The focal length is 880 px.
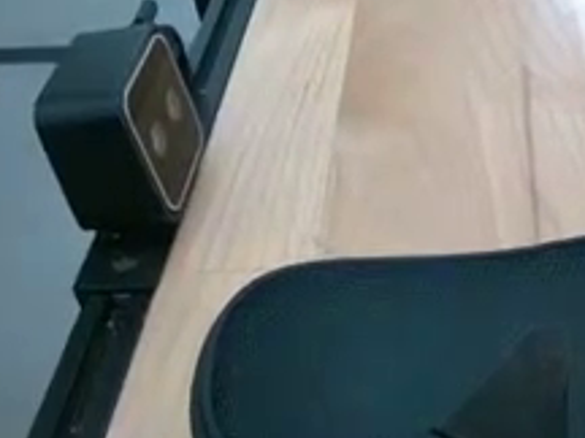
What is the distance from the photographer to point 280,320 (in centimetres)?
21.0

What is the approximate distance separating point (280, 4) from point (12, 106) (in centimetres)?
168.6

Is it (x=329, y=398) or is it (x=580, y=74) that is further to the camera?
(x=580, y=74)

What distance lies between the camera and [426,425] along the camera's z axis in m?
0.19

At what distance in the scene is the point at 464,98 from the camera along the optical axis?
0.32m

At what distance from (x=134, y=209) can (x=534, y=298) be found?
4.96 inches

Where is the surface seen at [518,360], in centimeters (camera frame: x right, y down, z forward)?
(2.4, 1.5, 8.9)

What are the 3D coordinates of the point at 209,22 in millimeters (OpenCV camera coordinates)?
(-32, -84, 388)

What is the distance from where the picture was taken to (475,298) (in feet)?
0.69

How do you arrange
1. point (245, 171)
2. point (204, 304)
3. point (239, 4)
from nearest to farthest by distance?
point (204, 304) → point (245, 171) → point (239, 4)

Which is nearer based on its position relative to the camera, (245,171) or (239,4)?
(245,171)

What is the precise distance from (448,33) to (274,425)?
215 millimetres

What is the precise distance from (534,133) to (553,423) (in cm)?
23.6

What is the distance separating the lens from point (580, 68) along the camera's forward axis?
321 mm

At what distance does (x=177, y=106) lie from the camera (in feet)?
0.95

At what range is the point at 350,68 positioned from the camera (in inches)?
13.55

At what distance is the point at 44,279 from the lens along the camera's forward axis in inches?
61.58

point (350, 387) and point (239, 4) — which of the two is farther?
point (239, 4)

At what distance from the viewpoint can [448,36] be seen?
1.157 ft

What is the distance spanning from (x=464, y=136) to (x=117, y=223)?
116 millimetres

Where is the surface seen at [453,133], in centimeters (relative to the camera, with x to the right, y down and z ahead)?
(5.7, -3.0, 30.3)

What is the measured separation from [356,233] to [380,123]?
0.06m

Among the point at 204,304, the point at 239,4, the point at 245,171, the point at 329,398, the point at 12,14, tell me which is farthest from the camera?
the point at 12,14
